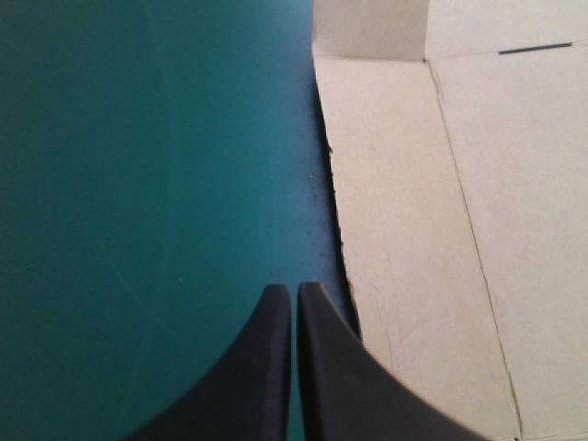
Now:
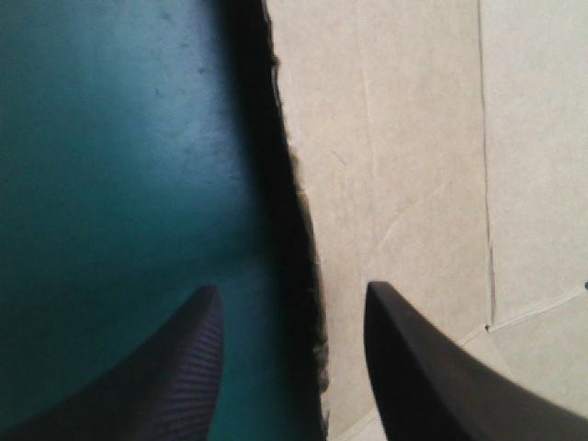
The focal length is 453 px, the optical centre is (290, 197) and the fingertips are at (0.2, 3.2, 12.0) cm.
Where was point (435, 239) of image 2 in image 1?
[451, 351]
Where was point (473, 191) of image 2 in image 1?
[482, 327]
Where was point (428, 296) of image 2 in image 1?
[449, 389]
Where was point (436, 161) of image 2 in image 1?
[444, 302]
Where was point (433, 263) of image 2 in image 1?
[450, 367]
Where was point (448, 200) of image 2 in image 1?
[459, 328]
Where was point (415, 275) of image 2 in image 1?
[436, 370]
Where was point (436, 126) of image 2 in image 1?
[442, 282]
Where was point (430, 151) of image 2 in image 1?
[438, 295]
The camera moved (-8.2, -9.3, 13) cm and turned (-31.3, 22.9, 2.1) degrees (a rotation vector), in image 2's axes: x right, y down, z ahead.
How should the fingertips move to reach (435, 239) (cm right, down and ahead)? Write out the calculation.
In image 1: (451, 351)
Lens distortion: small
Corrected for the turn = (451, 351) rotated by (31.3, -22.9, -2.1) degrees = (258, 89)
Disparity in x = 258 - 435 = -177 px
Pixels from centre = 258 - 290 = -32 px
Depth = (focal length × move right - pixels from centre × move ahead) / disparity = (453 × (-8.2) - (-32) × 13) / (-177) = (-3714.6 - (-416)) / (-177) = -3298.6 / (-177) = 18.6 cm
Right of the camera = (x - centre x) × depth / focal length = (435 - 290) × 18.6 / 453 = 6.0 cm
Down from the camera = (y - centre y) × depth / focal length = (239 - 197) × 18.6 / 453 = 1.7 cm
From the fingertips = (right, down, depth) - fingertips = (6.0, 1.7, 18.6) - (0.2, 3.2, 12.0) = (5.8, -1.5, 6.6) cm
Between the fingers? no
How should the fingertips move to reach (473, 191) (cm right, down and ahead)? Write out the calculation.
In image 1: (482, 327)
Lens distortion: small
Corrected for the turn = (482, 327) rotated by (31.3, -22.9, -2.1) degrees = (286, 66)
Disparity in x = 286 - 473 = -187 px
Pixels from centre = 286 - 290 = -4 px
Depth = (focal length × move right - pixels from centre × move ahead) / disparity = (453 × (-8.2) - (-4) × 13) / (-187) = (-3714.6 - (-52)) / (-187) = -3662.6 / (-187) = 19.6 cm
Right of the camera = (x - centre x) × depth / focal length = (473 - 290) × 19.6 / 453 = 7.9 cm
Down from the camera = (y - centre y) × depth / focal length = (191 - 197) × 19.6 / 453 = -0.3 cm
From the fingertips = (right, down, depth) - fingertips = (7.9, -0.3, 19.6) - (0.2, 3.2, 12.0) = (7.7, -3.5, 7.6) cm
Between the fingers? no
